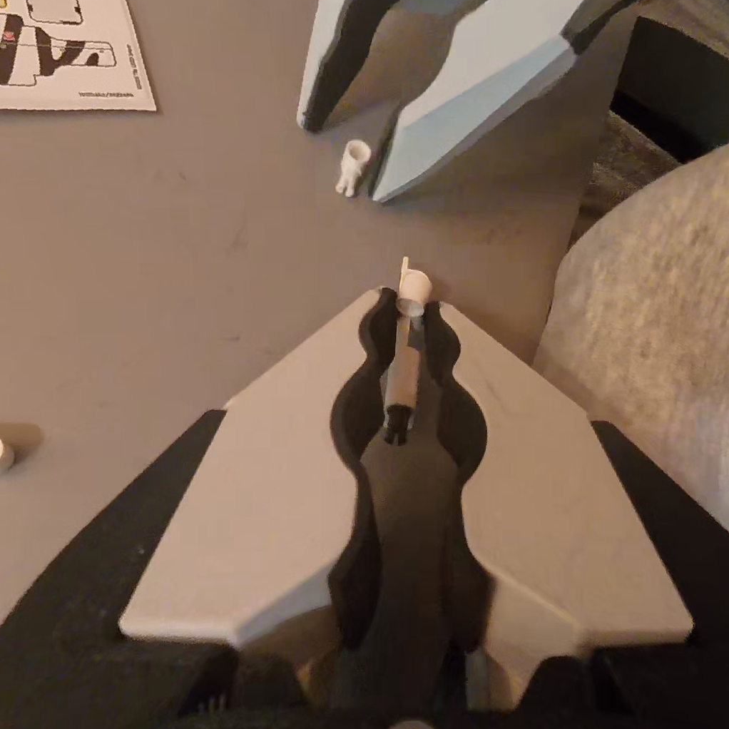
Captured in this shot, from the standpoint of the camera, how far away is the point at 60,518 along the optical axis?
12.6cm

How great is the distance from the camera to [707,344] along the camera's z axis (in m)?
0.130

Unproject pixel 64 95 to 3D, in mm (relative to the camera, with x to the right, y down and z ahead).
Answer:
(-76, -70, 159)

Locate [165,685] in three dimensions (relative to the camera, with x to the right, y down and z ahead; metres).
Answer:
(-0.020, 0.033, 0.061)

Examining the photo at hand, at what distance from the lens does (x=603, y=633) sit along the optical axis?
61mm

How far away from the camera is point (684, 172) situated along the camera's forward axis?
0.167 m

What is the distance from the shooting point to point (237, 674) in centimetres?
6.3

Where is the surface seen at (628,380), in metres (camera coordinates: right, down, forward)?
(0.068, 0.004, 0.140)

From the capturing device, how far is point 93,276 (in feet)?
0.479

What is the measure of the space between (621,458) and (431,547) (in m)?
0.069

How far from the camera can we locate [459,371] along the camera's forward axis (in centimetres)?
10.6

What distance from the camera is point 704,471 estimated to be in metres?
0.118

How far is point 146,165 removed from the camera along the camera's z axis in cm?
16.0
